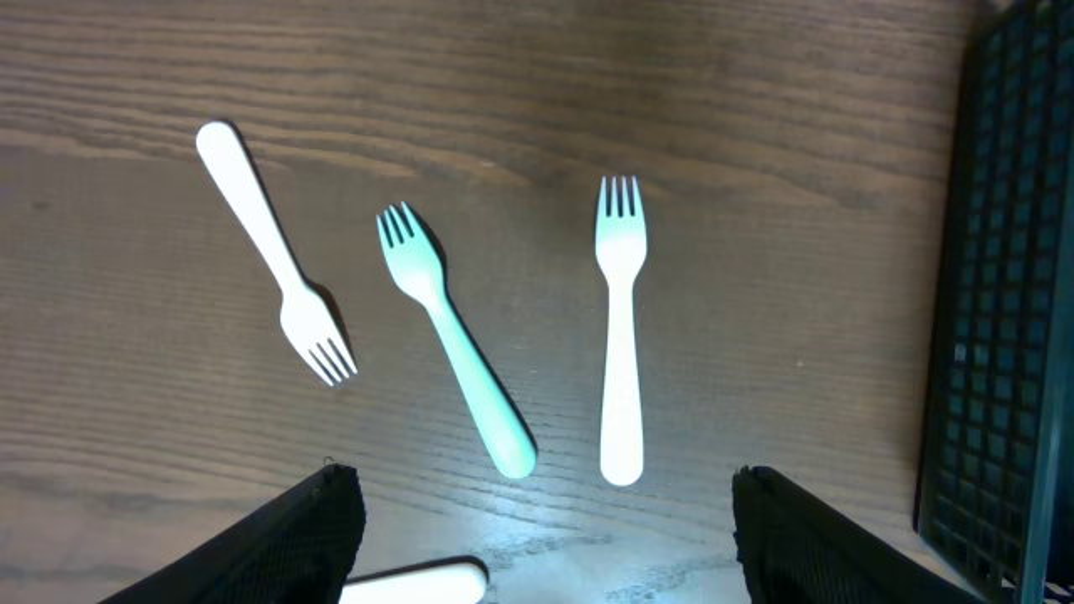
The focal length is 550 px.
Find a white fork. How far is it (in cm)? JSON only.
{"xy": [311, 329], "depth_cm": 29.0}
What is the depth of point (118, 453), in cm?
30.3
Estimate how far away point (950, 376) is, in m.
0.261
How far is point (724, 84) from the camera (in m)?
0.286
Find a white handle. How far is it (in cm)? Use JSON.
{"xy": [222, 151], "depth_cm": 29.8}
